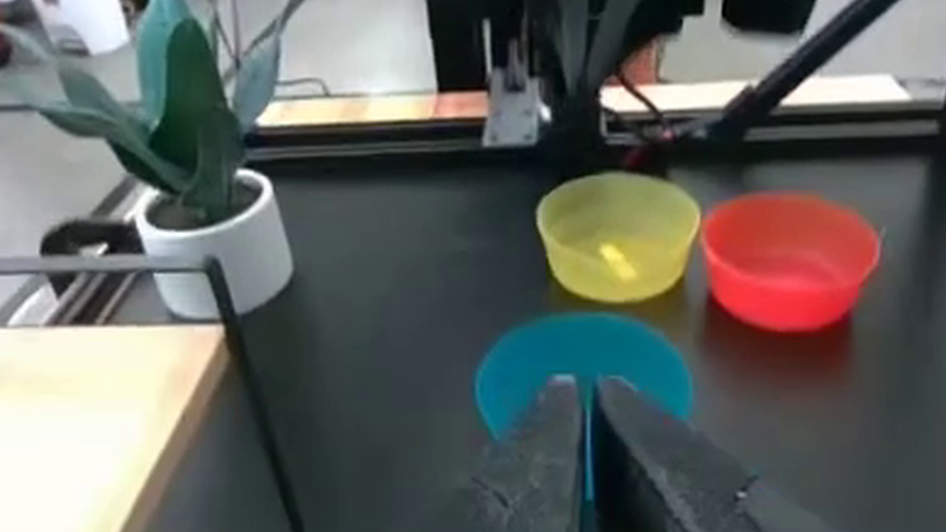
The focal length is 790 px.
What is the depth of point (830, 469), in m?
0.441
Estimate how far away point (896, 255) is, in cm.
60.1
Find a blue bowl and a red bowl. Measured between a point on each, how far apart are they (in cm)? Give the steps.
Blue bowl: pixel (586, 345), depth ≈ 48.5 cm
Red bowl: pixel (791, 247), depth ≈ 59.4 cm
Offset across the image ≈ 17.6 cm
Depth offset = 59.4 - 48.5 = 10.9 cm
Total distance = √(offset across the image² + depth offset²) = √(17.6² + 10.9²) = 20.7 cm
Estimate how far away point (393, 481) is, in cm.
45.0
